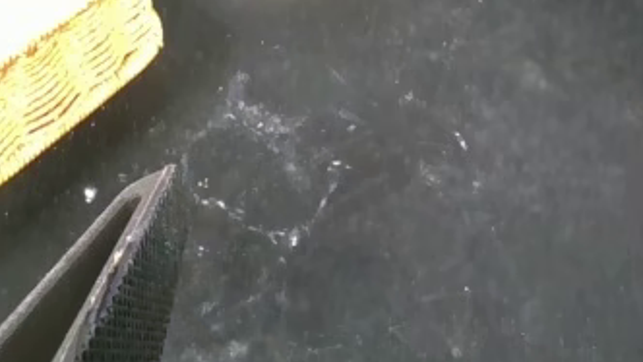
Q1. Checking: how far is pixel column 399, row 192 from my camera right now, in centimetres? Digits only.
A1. 30.1

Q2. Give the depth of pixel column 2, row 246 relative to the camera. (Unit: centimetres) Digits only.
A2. 26.8

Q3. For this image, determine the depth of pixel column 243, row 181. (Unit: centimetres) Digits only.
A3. 29.5

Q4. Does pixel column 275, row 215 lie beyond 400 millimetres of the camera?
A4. no

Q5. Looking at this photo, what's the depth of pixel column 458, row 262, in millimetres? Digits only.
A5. 288

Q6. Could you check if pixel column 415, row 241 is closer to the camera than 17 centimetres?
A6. no

